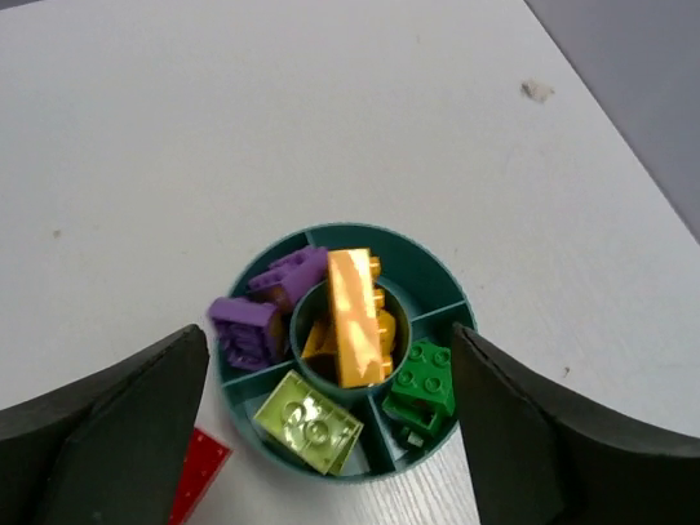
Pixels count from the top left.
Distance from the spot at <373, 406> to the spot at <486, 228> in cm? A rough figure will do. Approximately 21cm
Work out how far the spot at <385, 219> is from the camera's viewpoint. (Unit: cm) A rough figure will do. Approximately 42cm
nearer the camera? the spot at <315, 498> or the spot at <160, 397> The spot at <160, 397>
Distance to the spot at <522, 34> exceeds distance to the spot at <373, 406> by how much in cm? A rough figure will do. Approximately 24cm
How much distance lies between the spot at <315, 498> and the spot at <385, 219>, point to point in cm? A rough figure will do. Approximately 22cm
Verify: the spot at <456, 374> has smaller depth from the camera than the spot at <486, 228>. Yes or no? Yes
